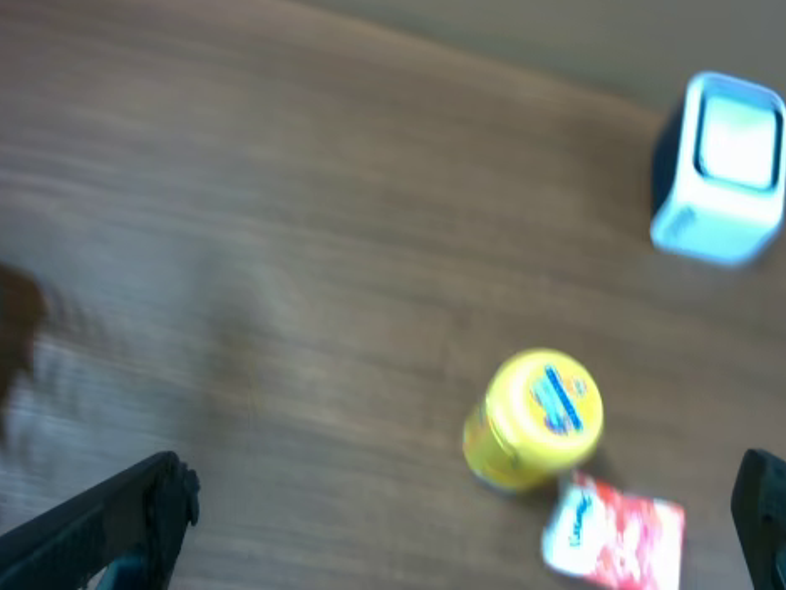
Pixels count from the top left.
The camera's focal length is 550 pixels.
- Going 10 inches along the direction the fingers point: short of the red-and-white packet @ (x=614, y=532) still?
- nope
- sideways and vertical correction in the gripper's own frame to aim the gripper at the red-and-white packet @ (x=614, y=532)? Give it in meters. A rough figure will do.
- 0.08 meters to the right, then 0.18 meters down
